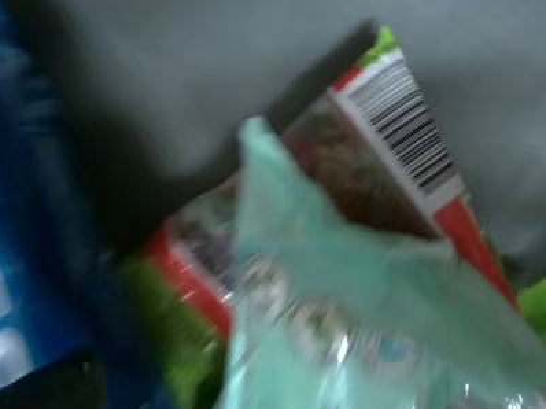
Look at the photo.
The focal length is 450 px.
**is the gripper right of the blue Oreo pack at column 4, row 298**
Yes.

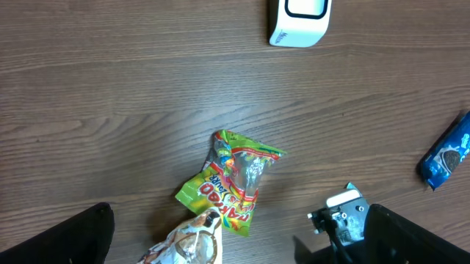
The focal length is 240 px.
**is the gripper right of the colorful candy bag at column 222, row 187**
Yes.

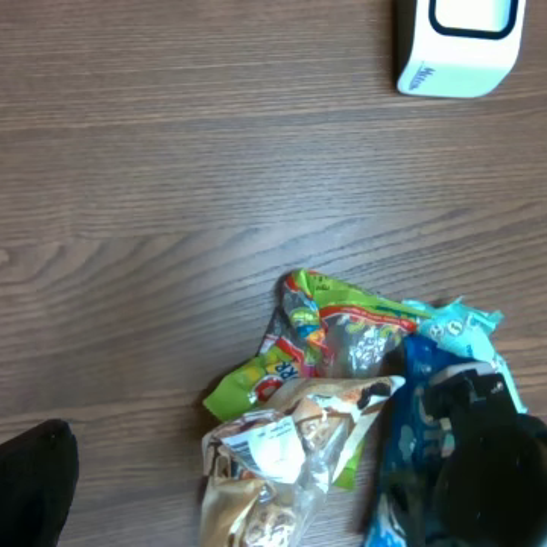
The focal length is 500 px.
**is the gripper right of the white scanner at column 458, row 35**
No.

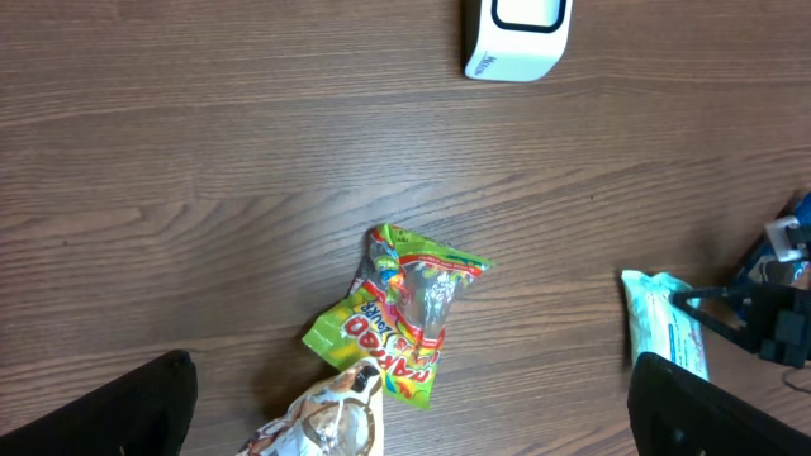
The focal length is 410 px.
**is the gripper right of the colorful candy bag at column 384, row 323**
Yes.

